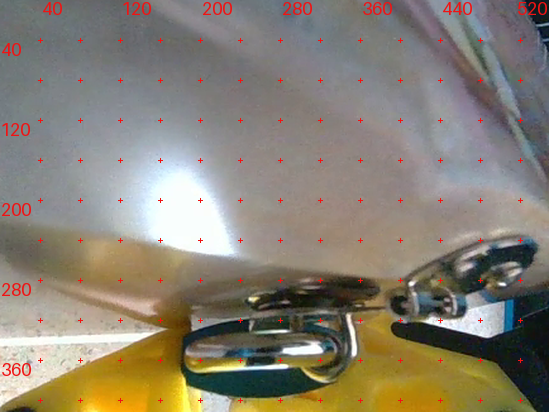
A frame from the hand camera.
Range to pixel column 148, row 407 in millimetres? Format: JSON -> {"value_mm": 65}
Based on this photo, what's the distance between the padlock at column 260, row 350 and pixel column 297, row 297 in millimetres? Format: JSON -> {"value_mm": 9}
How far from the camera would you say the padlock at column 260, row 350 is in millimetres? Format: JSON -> {"value_mm": 63}
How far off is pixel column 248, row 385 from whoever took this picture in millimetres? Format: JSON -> {"value_mm": 69}
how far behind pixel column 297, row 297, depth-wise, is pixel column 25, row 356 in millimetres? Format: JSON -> {"value_mm": 90}
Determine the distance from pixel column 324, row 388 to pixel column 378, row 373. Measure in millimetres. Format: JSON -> {"value_mm": 8}
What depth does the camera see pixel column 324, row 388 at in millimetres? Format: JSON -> {"value_mm": 71}
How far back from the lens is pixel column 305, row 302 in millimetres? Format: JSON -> {"value_mm": 69}
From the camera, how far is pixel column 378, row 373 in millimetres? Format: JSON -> {"value_mm": 71}
